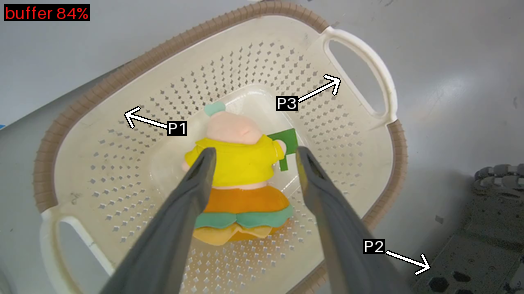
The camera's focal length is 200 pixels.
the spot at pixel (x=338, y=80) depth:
22 cm
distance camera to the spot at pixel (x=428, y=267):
32 cm
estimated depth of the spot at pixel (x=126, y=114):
21 cm
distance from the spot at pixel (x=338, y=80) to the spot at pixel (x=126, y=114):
23 cm
